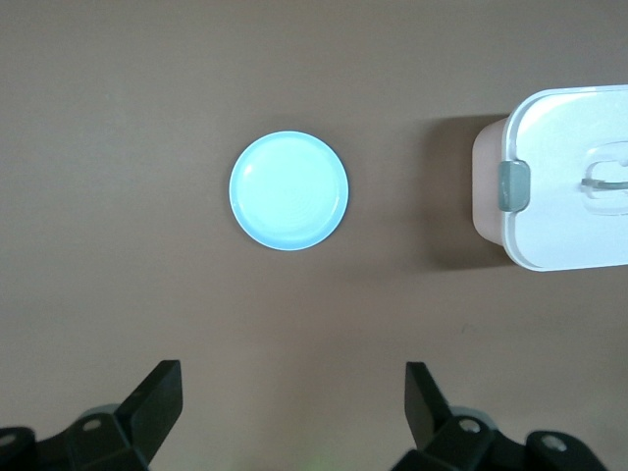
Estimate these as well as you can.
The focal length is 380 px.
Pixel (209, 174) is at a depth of 0.597 metres.
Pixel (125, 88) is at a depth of 0.566 metres.
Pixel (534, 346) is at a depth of 0.701 metres.
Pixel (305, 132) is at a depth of 0.604 metres.
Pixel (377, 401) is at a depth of 0.685 metres.
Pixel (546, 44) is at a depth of 0.618 metres.
